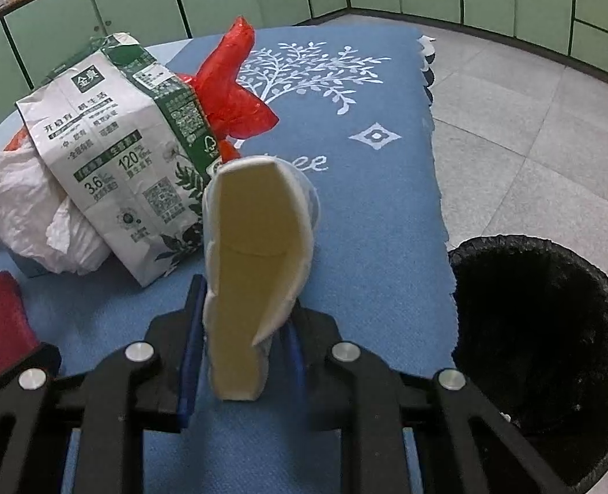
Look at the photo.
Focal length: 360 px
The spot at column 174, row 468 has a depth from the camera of 10 cm.
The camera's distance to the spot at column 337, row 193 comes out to 19 cm.
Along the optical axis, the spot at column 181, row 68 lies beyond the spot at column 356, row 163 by 16 cm.
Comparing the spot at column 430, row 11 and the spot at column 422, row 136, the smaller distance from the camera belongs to the spot at column 422, row 136.
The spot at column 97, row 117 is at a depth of 12 cm.
